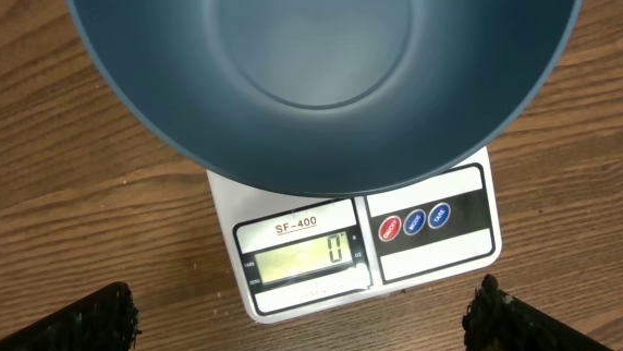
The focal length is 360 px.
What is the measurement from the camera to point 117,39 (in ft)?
0.397

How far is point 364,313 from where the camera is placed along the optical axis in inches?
8.53

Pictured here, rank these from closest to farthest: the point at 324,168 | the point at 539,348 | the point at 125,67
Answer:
the point at 539,348, the point at 125,67, the point at 324,168

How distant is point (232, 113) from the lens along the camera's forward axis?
0.161m

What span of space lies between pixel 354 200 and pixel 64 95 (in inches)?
7.07

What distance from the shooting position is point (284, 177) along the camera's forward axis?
4.82 inches

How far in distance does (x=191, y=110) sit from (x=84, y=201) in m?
0.119

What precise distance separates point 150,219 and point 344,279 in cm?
12.0

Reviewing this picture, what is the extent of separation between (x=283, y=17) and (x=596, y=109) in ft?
0.656

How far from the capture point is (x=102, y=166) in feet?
0.682

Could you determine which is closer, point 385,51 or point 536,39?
point 536,39

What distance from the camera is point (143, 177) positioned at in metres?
0.209

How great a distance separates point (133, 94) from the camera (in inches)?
4.40

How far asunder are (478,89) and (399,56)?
5.2 cm

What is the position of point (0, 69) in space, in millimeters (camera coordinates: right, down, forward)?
(-182, -62, 204)

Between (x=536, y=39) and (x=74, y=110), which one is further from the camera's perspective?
(x=74, y=110)

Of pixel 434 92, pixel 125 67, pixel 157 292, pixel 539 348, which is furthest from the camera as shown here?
pixel 157 292

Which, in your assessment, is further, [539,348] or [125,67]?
[125,67]

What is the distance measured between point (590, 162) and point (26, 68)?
1.138 feet

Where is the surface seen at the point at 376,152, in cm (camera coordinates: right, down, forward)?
(2.7, -1.0, 14.9)

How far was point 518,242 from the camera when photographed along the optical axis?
0.721 ft

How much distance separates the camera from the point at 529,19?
5.00 inches

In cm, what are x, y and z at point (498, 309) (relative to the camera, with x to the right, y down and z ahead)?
(4.6, 3.3, 8.6)
